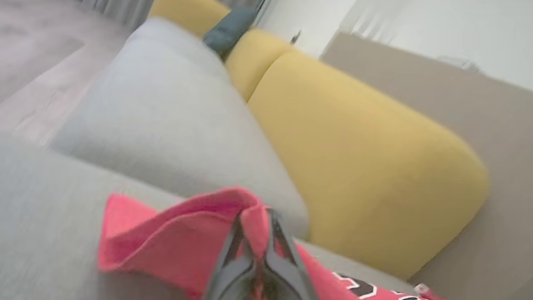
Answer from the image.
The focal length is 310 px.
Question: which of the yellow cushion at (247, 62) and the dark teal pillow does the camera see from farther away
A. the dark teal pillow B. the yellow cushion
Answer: A

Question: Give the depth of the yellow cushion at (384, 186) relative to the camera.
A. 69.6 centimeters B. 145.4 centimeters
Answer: A

